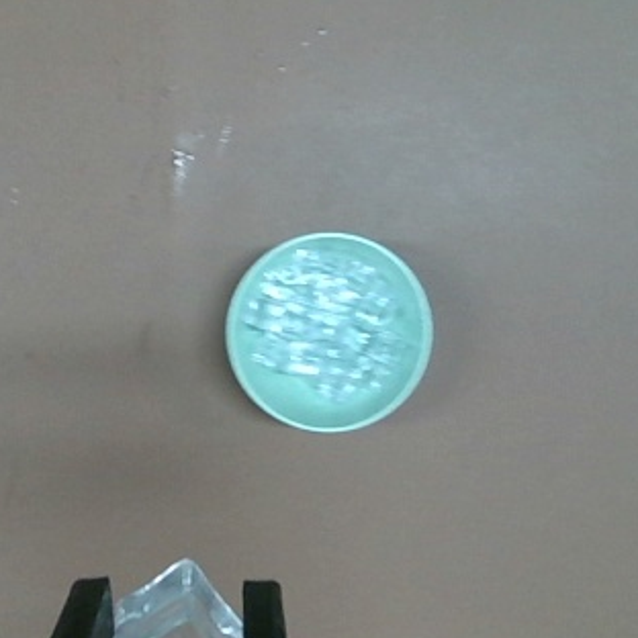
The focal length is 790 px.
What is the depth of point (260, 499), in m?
0.60
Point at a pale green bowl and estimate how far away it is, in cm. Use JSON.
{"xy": [279, 393], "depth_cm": 56.3}
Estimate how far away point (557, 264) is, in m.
0.57
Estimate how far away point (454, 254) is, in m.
0.57
